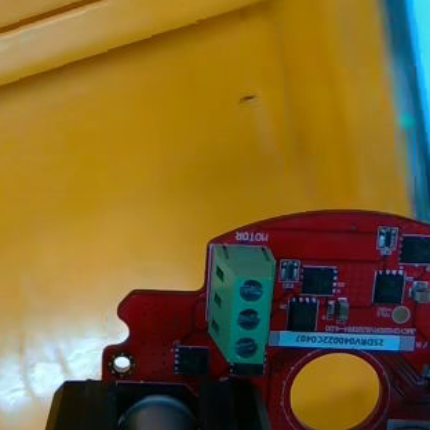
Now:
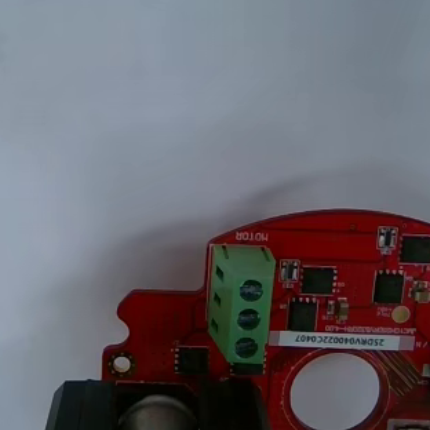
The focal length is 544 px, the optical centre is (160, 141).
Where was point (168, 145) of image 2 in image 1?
out of view
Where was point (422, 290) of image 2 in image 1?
moved
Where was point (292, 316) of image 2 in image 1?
moved
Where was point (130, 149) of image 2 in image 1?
out of view
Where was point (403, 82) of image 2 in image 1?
out of view
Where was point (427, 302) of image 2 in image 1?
moved
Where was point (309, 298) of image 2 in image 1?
moved
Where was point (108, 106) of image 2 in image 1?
out of view
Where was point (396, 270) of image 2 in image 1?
moved
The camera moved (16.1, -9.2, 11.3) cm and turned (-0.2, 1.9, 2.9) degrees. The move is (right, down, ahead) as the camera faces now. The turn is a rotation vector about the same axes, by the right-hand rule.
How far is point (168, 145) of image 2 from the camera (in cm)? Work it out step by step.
In image 1: out of view, so can't triangulate
Depth by eye: about 11.9 cm
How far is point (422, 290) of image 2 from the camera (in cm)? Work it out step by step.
In image 1: it moved, so can't triangulate
Depth by eye: about 10.8 cm
